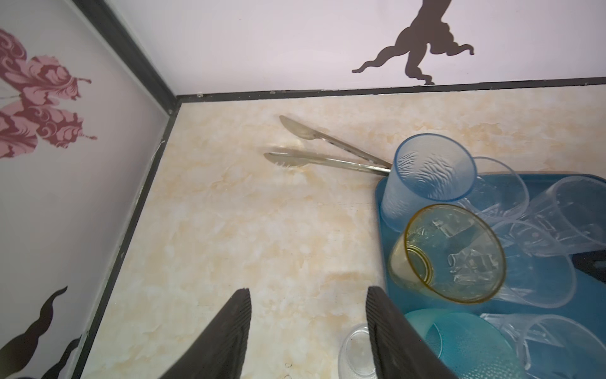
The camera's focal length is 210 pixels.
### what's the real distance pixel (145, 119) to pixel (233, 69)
22.3cm

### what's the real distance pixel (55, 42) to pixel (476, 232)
60.8cm

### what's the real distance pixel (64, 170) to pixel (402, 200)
49.7cm

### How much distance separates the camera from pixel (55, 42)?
32.0cm

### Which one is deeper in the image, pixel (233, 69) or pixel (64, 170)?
pixel (233, 69)

